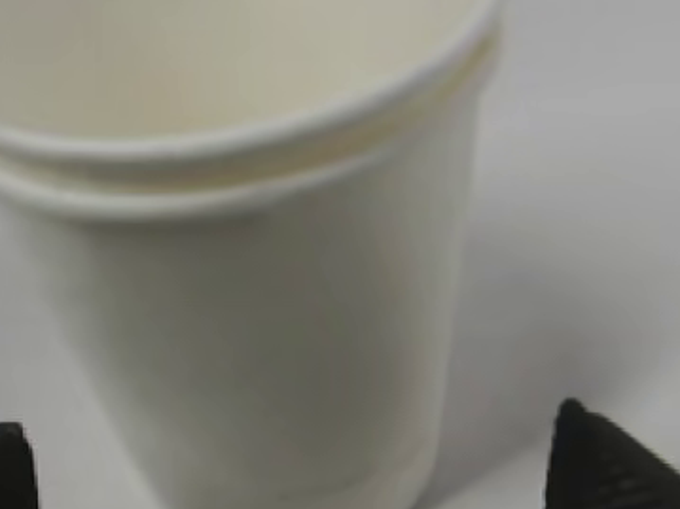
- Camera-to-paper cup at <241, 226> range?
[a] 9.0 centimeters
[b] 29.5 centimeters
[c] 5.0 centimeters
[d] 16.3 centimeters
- [a] 9.0 centimeters
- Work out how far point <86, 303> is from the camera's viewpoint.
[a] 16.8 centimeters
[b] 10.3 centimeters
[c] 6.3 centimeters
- [b] 10.3 centimeters
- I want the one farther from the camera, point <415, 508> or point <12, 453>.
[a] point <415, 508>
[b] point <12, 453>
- [a] point <415, 508>
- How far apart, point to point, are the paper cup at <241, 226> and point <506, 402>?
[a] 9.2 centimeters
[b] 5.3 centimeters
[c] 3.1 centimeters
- [a] 9.2 centimeters
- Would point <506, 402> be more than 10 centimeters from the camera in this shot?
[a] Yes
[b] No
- [a] Yes
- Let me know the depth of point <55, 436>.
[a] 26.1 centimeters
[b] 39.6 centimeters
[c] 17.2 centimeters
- [c] 17.2 centimeters
